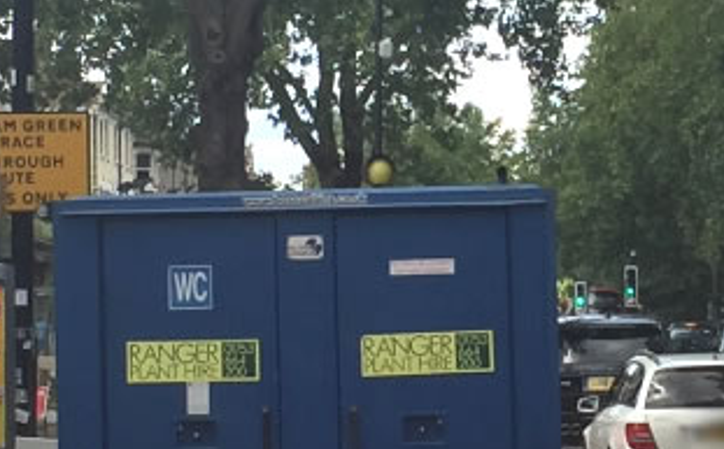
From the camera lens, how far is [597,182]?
6894 cm

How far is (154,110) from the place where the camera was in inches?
1656

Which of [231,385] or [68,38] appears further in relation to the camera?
[68,38]

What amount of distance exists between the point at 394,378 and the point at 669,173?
2067 inches

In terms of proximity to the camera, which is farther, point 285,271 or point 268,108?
point 268,108

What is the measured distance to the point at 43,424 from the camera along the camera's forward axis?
24.8 meters

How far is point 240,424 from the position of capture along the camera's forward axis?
8964mm

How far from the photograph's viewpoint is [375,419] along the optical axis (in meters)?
8.90

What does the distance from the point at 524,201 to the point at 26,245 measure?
834cm

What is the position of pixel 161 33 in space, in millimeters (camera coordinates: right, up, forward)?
(-3190, 3044, 32220)

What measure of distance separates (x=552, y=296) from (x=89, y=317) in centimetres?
205

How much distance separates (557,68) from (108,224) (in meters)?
24.0

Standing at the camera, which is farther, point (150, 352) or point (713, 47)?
point (713, 47)

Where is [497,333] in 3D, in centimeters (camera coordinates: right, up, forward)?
(59, -48, 891)

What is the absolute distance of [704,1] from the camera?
4831 cm

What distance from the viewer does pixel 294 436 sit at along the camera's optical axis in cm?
892

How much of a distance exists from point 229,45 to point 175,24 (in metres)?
5.82

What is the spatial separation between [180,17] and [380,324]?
909 inches

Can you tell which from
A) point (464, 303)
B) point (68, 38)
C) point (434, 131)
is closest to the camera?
point (464, 303)

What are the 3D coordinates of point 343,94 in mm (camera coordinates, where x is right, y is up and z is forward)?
(-430, 2972, 46338)

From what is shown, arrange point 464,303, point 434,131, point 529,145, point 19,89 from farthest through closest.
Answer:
point 529,145
point 434,131
point 19,89
point 464,303

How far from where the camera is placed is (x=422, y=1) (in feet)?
101

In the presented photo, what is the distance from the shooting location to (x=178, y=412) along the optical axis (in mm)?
8995
